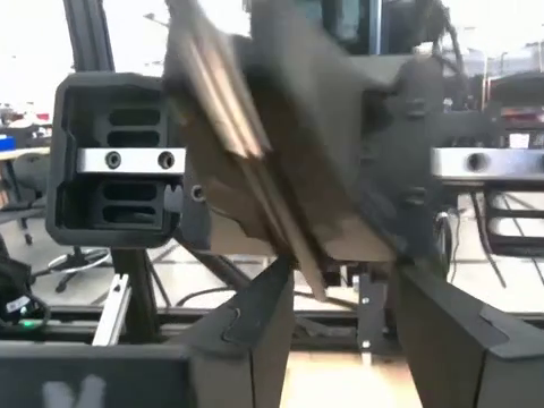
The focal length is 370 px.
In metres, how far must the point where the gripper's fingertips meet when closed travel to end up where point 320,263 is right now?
0.008

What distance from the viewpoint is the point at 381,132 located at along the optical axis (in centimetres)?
11.2

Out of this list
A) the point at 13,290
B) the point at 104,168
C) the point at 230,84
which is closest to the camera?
the point at 230,84

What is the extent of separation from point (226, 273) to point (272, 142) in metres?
0.401

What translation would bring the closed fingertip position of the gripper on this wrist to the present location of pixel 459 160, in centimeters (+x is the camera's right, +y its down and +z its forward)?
(3.9, -3.3, 0.4)

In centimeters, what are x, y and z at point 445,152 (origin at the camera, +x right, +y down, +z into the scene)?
(5.6, -1.7, 11.3)

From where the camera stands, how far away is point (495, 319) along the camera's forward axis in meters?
0.063

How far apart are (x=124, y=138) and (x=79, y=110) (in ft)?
0.069

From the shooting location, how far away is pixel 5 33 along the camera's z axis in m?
3.691

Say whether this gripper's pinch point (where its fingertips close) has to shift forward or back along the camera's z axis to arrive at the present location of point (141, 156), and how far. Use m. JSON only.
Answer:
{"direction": "forward", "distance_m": 0.039}

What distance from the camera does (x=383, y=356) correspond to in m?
0.437

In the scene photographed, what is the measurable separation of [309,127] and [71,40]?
18.17 inches

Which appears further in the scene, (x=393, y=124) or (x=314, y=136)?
(x=393, y=124)

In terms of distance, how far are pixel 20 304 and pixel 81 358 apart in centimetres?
67.9

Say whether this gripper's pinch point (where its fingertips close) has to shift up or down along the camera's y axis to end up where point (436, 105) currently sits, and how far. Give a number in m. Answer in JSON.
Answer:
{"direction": "up", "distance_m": 0.051}

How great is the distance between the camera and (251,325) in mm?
65

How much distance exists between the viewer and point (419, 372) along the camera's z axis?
0.081 m

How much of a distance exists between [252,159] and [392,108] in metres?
0.060

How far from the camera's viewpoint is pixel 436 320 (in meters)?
0.072

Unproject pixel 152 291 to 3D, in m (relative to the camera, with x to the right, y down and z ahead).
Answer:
(-0.161, 0.120, 0.519)

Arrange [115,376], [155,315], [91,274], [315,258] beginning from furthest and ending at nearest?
[91,274], [155,315], [315,258], [115,376]

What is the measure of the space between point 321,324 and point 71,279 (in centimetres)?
308.9

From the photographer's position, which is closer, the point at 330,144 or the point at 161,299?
the point at 330,144

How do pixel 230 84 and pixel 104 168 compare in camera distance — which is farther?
pixel 104 168

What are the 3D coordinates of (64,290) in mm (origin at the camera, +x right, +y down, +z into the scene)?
(-1529, 643, 2864)

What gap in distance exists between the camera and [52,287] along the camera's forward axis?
289.0 centimetres

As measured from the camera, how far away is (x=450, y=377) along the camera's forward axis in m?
0.067
